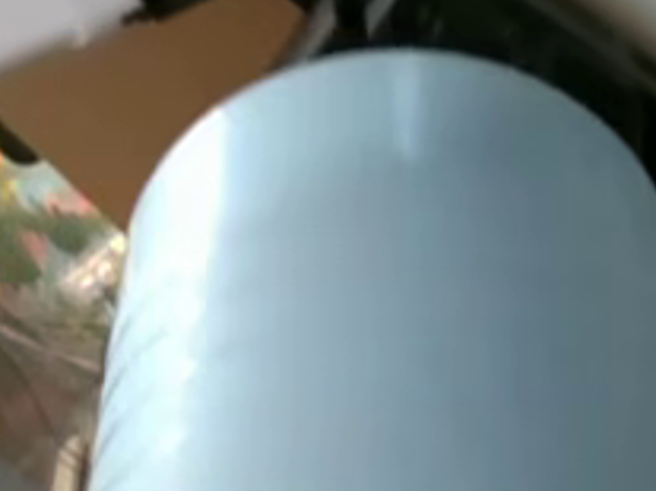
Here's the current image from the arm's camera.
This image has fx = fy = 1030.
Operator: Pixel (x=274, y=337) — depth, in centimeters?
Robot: Approximately 8.8 cm.
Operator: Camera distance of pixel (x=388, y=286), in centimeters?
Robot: 8.7 cm, roughly.
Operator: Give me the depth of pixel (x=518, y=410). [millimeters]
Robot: Looks like 81 mm.
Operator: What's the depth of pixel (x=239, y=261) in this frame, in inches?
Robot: 3.7 in from the camera.
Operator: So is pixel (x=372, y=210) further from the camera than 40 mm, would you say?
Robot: Yes
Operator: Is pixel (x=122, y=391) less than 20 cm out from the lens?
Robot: Yes
